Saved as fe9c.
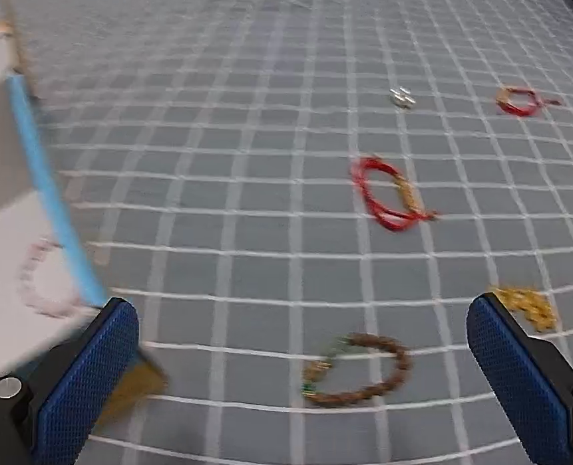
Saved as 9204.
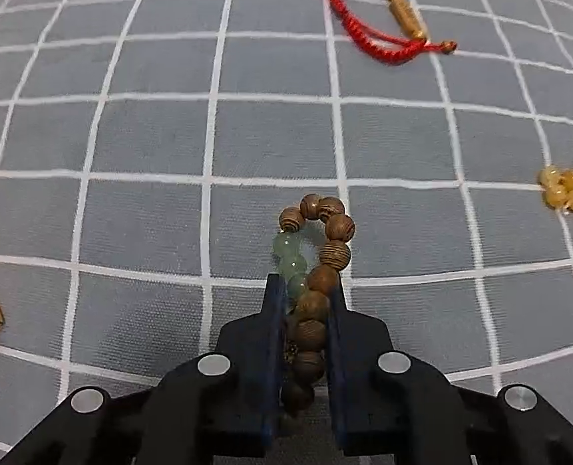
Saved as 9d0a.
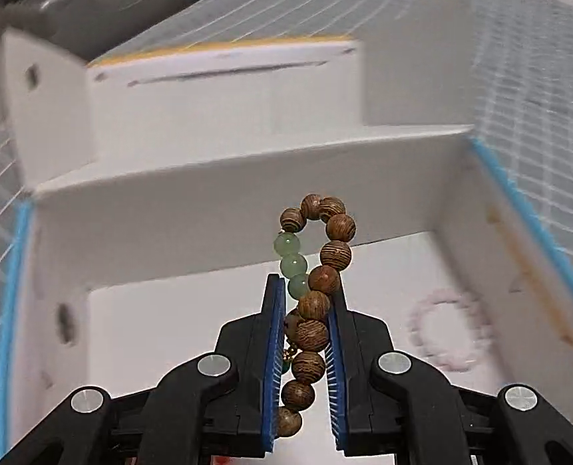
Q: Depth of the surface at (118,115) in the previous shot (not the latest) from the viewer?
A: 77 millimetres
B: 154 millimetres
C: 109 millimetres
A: B
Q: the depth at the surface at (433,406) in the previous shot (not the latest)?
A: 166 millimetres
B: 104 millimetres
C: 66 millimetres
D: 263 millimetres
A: C
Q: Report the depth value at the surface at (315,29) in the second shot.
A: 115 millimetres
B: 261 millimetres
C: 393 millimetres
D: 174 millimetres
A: D
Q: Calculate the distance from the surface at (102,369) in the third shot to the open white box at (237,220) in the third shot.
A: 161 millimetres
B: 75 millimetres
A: A
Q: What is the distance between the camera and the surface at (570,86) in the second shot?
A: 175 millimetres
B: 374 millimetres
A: A
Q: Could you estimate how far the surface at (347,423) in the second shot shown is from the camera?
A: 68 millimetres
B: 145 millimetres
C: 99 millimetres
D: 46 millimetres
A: A
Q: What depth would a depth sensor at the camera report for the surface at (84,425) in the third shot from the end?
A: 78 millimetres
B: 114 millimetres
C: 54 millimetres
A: A
